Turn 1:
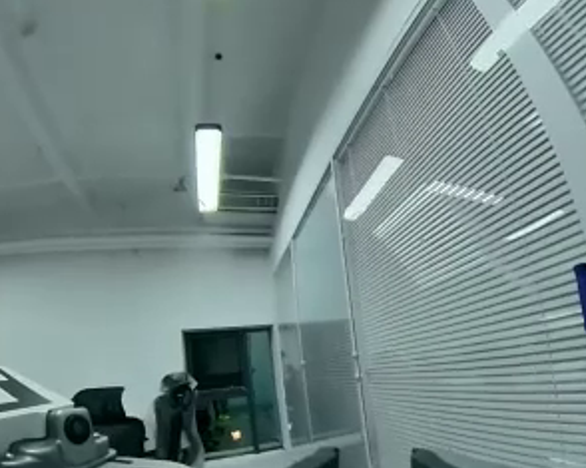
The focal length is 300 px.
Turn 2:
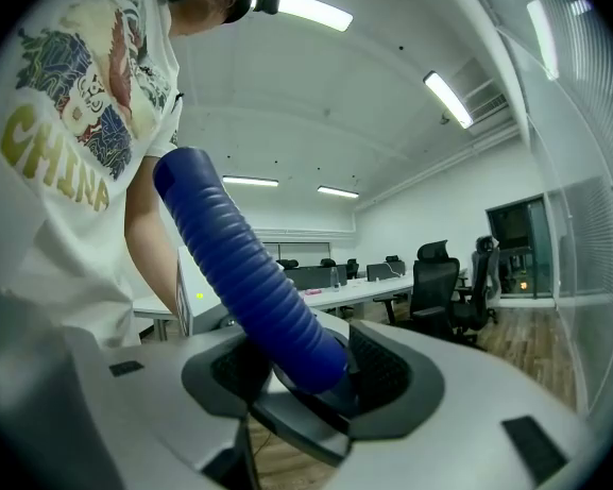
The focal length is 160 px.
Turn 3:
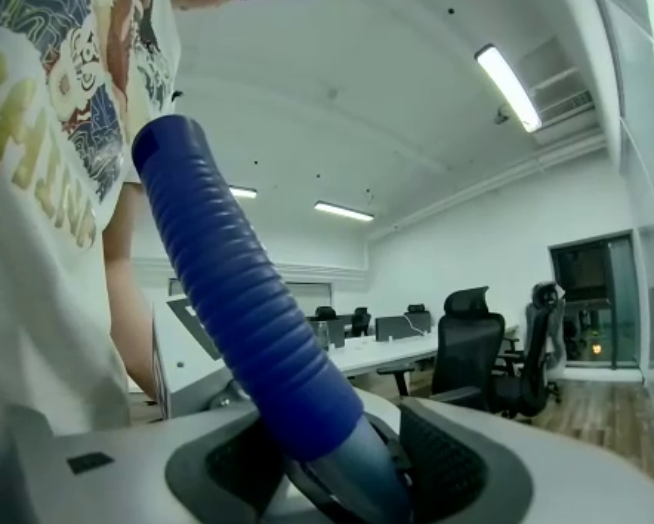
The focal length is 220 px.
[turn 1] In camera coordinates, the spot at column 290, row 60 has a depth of 2.85 m.
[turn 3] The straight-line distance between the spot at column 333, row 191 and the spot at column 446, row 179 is 2.23 m.
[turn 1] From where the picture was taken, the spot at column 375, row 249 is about 1.37 m away.
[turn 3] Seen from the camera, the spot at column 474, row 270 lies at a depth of 3.38 m.
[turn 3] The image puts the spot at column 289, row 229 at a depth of 4.99 m.
